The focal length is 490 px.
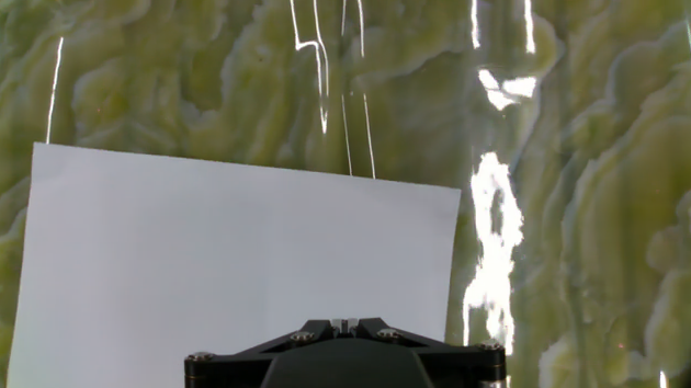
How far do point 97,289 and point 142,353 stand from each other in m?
0.055

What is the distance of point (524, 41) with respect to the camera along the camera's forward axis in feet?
1.197

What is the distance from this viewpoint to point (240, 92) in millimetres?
360

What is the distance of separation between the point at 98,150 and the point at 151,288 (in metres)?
0.106

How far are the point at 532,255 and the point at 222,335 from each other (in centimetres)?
22.8

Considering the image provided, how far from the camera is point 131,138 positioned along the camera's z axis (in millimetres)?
359

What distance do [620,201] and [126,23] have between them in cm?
37.9

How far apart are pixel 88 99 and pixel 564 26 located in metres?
0.350

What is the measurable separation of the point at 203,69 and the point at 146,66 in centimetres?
4.1

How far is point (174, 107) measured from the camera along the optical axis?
1.186 ft

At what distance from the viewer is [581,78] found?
0.364 meters

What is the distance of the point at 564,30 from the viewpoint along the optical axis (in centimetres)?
36.6

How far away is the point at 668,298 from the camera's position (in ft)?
1.149

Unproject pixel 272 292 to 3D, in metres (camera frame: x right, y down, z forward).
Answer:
(-0.051, 0.069, 0.349)

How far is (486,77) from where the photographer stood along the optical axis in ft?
1.185

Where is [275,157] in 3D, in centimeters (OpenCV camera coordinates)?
(-5.0, -2.6, 35.6)

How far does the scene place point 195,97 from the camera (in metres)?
0.362

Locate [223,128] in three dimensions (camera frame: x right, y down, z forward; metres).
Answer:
(-0.088, -0.047, 0.359)
